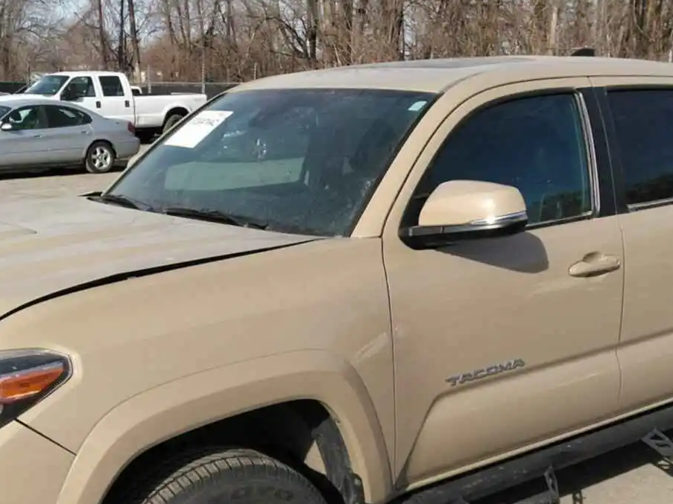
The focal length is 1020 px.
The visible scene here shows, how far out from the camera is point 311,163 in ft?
12.1

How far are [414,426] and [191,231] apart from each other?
0.97 m

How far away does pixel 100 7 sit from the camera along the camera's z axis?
46.9 metres

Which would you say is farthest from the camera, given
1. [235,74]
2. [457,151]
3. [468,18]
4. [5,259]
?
[235,74]

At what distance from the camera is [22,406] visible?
2522mm

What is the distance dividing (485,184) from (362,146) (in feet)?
1.95

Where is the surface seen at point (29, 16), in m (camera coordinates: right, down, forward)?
(-17.50, -13.33, 59.54)

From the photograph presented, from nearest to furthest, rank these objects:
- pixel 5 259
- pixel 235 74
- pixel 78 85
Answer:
pixel 5 259
pixel 78 85
pixel 235 74

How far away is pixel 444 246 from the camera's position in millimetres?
3355

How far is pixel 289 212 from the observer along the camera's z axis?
3514mm

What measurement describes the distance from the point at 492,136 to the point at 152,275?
144 cm

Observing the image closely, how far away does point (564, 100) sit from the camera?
13.1ft

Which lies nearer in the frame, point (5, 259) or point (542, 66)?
point (5, 259)

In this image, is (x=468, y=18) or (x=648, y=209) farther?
(x=468, y=18)

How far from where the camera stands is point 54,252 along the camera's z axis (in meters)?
3.09

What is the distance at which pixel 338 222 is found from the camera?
3337 millimetres

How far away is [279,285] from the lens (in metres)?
2.99

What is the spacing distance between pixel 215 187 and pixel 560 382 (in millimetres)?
1479

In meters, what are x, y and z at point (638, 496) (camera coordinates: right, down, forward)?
(1.40, 1.14, 4.66)

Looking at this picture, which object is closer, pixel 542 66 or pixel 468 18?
pixel 542 66

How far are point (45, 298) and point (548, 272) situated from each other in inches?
70.4

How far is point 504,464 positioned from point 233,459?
48.9 inches

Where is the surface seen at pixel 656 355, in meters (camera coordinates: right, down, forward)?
(1.30, 0.42, 4.11)
